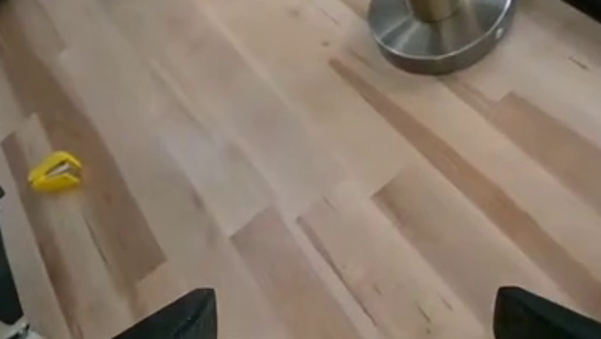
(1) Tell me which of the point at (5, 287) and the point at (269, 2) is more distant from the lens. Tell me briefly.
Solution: That's the point at (269, 2).
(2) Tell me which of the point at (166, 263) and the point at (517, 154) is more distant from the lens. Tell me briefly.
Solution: That's the point at (166, 263).
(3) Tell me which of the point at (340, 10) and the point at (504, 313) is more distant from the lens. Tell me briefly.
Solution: That's the point at (340, 10).
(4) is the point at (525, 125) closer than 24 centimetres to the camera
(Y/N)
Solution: N.
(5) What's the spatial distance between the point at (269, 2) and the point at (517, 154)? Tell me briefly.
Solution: Roughly 25.1 centimetres.
